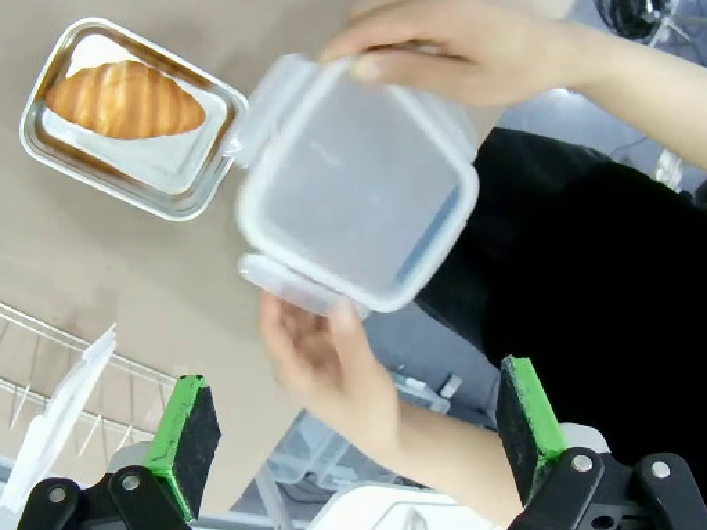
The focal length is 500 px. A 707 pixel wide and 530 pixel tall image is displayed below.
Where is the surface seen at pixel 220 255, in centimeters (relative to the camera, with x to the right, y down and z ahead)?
(-13.9, -1.0, 51.7)

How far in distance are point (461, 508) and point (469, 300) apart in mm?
518

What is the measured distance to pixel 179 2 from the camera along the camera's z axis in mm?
397

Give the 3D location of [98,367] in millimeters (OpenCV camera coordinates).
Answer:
(-228, 92, 406)

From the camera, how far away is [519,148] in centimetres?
71.9

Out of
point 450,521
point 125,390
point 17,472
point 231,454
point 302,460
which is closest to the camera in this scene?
point 17,472

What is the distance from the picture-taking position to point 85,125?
380 millimetres

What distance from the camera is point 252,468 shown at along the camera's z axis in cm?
65.6

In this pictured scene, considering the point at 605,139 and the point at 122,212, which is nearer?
the point at 122,212

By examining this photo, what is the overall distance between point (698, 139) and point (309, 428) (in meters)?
1.745

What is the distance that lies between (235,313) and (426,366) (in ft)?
5.119

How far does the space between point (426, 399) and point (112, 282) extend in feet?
5.490

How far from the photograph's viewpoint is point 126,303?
0.492 metres

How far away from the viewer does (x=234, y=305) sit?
54.7 centimetres

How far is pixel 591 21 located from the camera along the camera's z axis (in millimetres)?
1679

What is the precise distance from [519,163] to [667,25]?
173.9 centimetres

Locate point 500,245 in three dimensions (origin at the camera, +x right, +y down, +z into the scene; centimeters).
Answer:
(20.1, -2.6, 67.1)

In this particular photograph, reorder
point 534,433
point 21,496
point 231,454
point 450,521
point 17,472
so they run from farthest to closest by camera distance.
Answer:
1. point 450,521
2. point 231,454
3. point 21,496
4. point 17,472
5. point 534,433

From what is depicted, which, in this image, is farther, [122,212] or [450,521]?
[450,521]

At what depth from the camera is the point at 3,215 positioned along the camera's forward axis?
401mm

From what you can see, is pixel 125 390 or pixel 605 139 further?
pixel 605 139

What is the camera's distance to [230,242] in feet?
1.695

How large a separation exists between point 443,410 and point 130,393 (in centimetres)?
169.2
